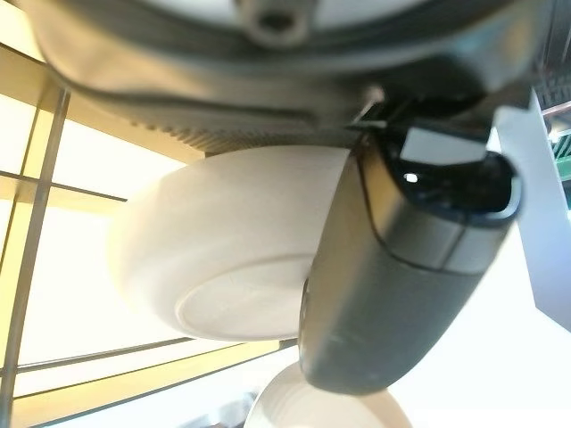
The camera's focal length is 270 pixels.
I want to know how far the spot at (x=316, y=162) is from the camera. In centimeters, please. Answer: 8.1 cm.
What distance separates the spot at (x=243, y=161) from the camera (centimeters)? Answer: 7.7 cm.
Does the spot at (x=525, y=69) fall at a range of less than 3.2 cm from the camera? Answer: No.
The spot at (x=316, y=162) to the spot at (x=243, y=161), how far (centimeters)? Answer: 2.2 cm.
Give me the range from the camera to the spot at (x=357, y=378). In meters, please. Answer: 0.077 m.
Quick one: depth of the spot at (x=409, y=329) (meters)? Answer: 0.056 m.
